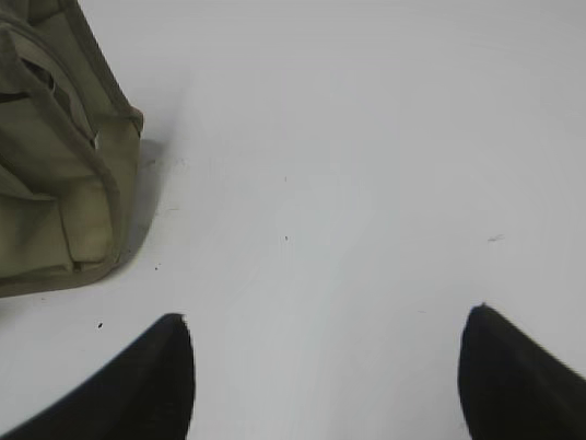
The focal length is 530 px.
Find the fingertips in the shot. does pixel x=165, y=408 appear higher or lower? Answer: Lower.
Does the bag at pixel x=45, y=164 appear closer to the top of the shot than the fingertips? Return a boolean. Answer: True.
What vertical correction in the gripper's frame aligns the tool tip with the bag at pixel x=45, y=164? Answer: Down: 2.1 cm.
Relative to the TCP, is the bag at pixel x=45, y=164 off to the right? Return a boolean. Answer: False
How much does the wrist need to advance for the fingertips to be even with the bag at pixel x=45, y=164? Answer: 23.0 cm.
